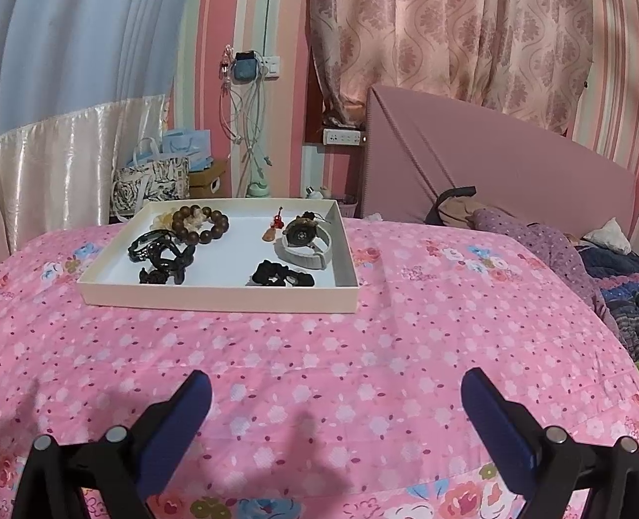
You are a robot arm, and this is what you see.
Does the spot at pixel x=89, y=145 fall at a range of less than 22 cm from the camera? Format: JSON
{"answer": false}
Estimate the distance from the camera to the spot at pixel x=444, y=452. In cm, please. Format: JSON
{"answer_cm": 17.8}
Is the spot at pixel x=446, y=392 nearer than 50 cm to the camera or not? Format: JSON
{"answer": true}
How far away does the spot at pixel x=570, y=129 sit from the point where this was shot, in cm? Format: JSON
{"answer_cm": 108.9}
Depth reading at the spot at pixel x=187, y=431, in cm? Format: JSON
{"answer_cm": 8.0}
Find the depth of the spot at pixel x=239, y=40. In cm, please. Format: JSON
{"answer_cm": 91.5}
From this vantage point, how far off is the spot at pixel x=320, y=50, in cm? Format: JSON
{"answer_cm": 92.4}
